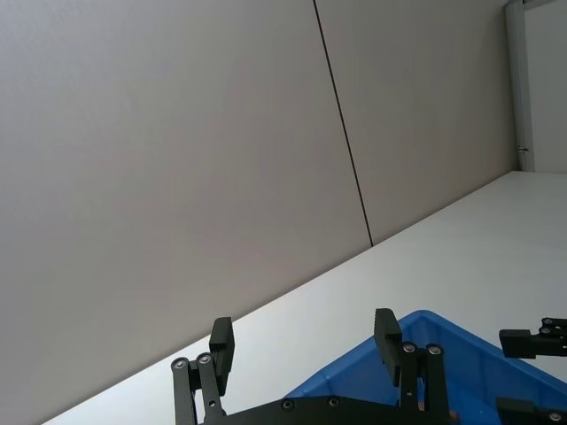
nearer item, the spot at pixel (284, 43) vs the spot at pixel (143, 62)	the spot at pixel (143, 62)
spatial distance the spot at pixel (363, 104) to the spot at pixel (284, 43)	16.9 centimetres
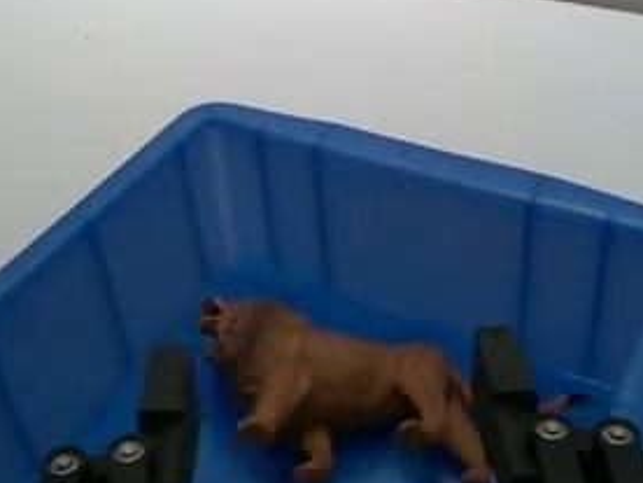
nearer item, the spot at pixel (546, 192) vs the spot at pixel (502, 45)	the spot at pixel (546, 192)
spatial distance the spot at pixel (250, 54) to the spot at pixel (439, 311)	22.9 centimetres
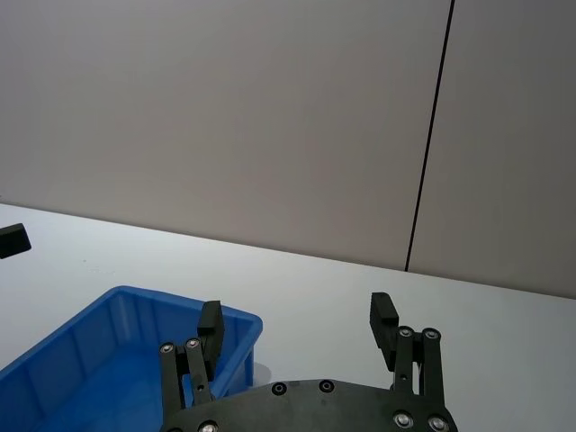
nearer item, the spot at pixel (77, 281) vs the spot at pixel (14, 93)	the spot at pixel (77, 281)
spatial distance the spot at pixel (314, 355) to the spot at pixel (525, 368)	23.4 centimetres
